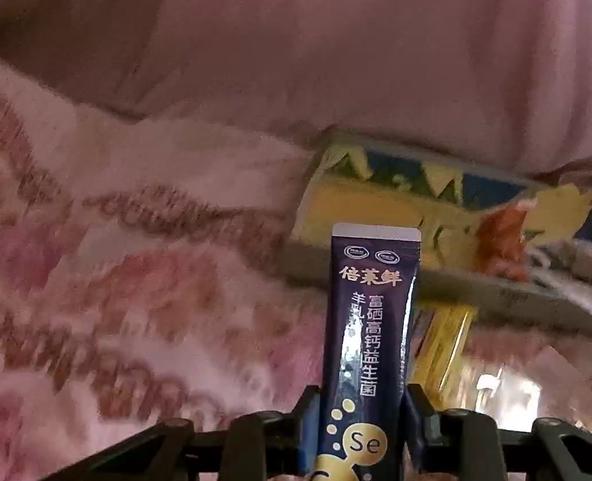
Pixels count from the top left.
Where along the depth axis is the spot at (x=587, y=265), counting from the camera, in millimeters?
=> 347 mm
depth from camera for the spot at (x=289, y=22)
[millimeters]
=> 598 mm
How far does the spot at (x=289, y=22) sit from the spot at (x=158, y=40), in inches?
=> 8.7 in
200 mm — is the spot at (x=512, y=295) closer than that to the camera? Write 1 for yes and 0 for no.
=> 0
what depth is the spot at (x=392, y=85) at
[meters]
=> 0.599 m
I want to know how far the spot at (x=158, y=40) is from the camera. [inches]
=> 24.8 in
